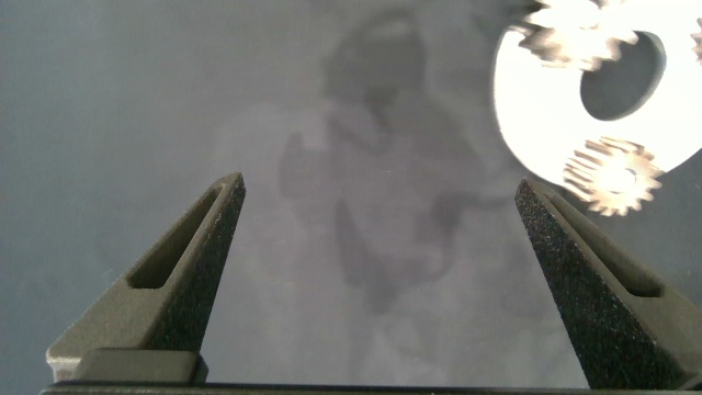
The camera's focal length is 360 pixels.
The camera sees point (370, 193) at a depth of 0.243 m.
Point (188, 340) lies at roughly 0.084 m from the camera.
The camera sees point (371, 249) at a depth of 0.258 m.
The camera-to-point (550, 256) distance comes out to 0.106 m.
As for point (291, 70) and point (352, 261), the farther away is point (352, 261).
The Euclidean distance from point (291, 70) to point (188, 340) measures 0.174 m.
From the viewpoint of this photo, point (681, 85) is 0.208 m away.
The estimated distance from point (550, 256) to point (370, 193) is 0.146 m.
